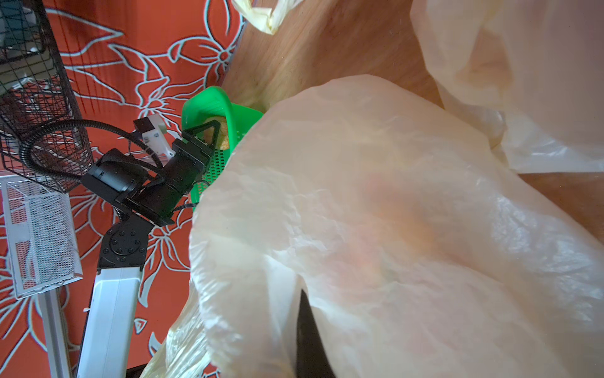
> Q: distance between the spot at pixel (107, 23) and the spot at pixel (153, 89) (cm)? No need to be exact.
16
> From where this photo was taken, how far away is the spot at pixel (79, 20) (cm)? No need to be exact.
33
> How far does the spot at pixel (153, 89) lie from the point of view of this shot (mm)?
507
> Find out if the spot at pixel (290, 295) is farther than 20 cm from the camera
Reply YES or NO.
NO.
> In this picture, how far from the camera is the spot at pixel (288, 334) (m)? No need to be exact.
0.07
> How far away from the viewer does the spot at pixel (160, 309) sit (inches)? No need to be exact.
27
